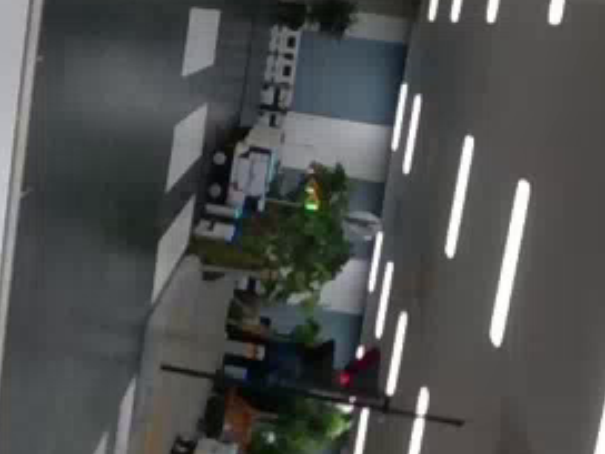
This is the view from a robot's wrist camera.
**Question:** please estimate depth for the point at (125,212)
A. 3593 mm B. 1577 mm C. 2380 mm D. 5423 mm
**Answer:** D

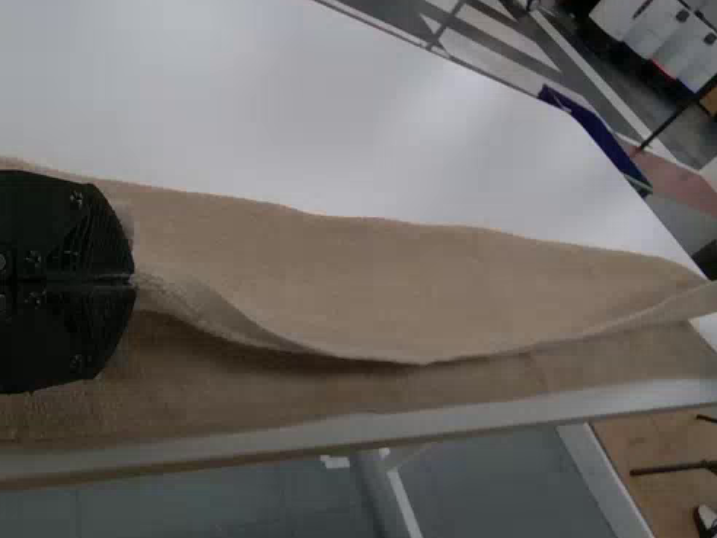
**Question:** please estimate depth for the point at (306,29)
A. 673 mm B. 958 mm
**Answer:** A

